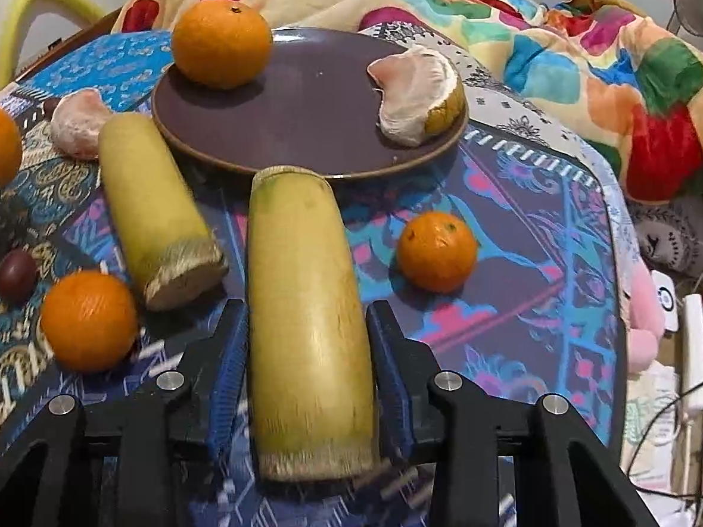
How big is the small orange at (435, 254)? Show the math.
True size ≈ 3.0 cm
Edge pixels: (420, 286), (455, 216)
Apparent size = √((455 − 420)² + (286 − 216)²) = 78 px
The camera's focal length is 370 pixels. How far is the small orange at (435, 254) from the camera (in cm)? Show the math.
Distance = focal length × true size / apparent size = 370 × 3.0 / 78 = 14.2 cm
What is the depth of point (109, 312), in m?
0.105
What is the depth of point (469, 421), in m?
0.062
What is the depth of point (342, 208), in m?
0.173
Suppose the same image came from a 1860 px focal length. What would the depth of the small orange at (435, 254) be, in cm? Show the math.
Distance = focal length × true size / apparent size = 1860 × 3.0 / 78 = 71.5 cm
